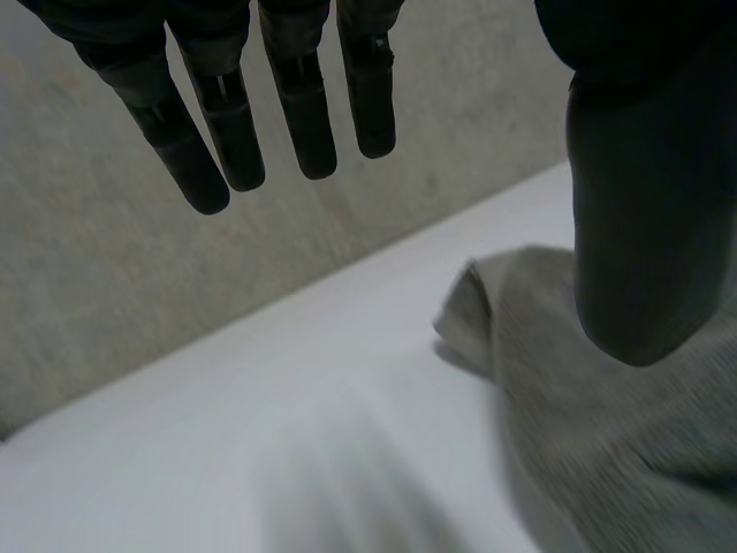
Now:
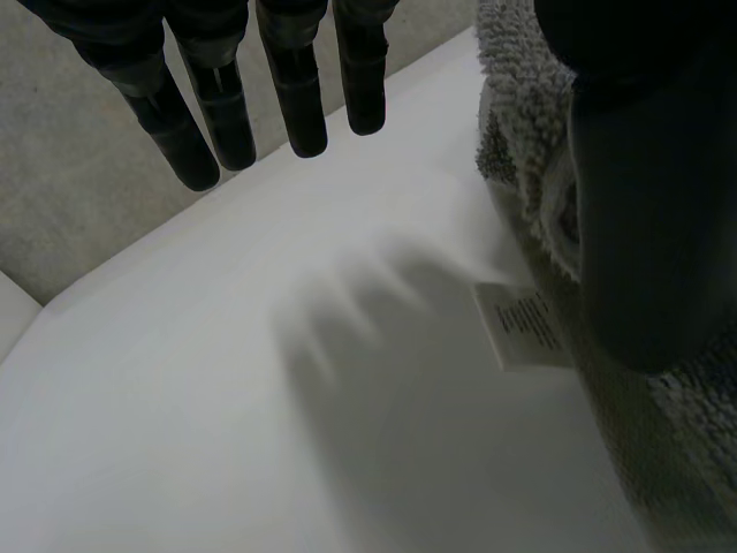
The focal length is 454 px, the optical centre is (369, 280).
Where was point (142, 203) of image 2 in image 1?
[128, 347]
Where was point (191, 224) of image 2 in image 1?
[175, 377]
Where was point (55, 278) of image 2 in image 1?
[23, 412]
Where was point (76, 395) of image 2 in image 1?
out of view
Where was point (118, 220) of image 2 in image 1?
[101, 361]
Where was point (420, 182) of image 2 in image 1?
[392, 400]
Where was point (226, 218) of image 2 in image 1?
[211, 383]
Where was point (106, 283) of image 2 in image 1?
[80, 431]
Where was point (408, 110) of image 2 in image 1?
[384, 306]
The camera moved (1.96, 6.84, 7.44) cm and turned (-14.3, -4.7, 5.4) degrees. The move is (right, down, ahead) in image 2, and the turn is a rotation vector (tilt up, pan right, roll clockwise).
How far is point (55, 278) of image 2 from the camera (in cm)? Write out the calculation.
Match in image 1: (23, 412)
Lens distortion: small
Without the rotation = (23, 412) rotated by (14.3, 4.7, -5.4) degrees = (100, 318)
Parallax in x = 100 - 55 = 45 px
Pixels from centre = 100 - 369 = -269 px
Depth = (focal length * move right - pixels from centre * move ahead) / parallax = (454 * 1.96 - (-269) * 7.44) / 45 = (889.84 - (-2001.36)) / 45 = 2891.2 / 45 = 64.2 cm
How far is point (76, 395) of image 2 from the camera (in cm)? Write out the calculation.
Match in image 1: out of view, so can't triangulate
Estimated depth: about 32.9 cm
